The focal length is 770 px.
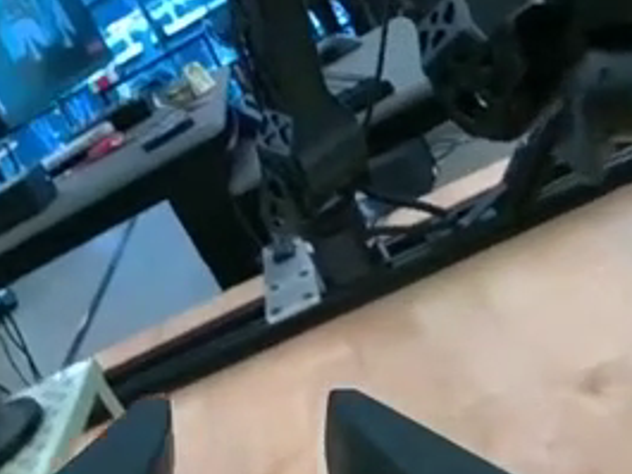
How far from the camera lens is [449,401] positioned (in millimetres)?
495

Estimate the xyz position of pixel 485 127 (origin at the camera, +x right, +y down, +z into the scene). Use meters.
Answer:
(0.083, -0.055, 0.421)

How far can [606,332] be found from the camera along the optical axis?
493mm

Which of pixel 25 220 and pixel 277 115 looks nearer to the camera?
pixel 277 115

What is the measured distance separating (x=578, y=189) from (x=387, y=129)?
0.360 m

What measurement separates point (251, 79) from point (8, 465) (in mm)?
348

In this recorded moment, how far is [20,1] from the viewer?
41.94 inches

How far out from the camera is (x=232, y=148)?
1000 mm

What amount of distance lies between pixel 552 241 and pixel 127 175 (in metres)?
0.563

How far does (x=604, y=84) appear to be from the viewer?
37.1 centimetres

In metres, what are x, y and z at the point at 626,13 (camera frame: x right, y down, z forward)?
(0.122, -0.090, 0.346)

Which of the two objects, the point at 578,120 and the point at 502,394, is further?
the point at 502,394

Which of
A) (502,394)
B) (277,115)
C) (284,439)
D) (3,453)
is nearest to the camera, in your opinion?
(3,453)

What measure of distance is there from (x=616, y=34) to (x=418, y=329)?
0.915 ft

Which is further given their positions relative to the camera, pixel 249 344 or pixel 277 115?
pixel 249 344

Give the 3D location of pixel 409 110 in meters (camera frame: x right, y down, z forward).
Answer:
(0.106, -0.151, 0.981)

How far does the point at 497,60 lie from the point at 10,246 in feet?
2.563

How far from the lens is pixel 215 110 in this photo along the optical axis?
1.030 meters

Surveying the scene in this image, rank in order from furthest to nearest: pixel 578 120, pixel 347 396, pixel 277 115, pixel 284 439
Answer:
pixel 277 115 > pixel 284 439 > pixel 578 120 > pixel 347 396

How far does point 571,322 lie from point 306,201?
22.5cm

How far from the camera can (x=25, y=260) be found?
101.0cm

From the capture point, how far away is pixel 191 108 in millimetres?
1120

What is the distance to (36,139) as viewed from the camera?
96.2 cm
